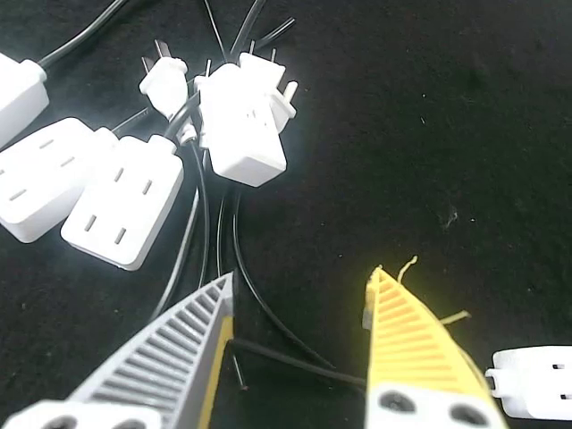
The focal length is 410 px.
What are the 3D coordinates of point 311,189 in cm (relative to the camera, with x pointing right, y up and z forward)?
(1.9, 1.0, 21.0)

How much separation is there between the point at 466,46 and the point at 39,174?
0.915 feet

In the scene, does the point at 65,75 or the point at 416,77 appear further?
the point at 416,77

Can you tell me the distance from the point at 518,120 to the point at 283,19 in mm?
166

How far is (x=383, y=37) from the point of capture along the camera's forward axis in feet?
0.891

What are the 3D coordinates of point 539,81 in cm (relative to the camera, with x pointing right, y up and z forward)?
(18.8, 9.1, 29.0)

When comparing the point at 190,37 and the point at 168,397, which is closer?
the point at 168,397

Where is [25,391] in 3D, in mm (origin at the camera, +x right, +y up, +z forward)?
(-91, -66, 148)

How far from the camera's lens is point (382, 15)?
280 millimetres

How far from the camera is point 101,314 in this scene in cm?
16.4

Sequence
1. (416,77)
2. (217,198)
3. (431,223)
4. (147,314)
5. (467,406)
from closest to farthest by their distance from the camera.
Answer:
(467,406), (147,314), (217,198), (431,223), (416,77)

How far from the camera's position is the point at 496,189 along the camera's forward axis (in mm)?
239

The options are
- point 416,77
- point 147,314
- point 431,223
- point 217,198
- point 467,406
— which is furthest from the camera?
point 416,77

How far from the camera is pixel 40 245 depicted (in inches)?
6.66

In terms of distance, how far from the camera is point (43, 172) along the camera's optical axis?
0.530ft

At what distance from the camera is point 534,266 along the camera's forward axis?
0.728 feet

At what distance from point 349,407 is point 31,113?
19.0cm

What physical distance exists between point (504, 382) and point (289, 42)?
0.211 metres

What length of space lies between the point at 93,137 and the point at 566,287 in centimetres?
25.2

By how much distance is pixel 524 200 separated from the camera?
24.0 cm

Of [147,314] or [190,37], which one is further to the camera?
[190,37]

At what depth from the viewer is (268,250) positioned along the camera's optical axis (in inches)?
7.50

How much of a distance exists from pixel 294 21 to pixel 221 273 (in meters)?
0.170
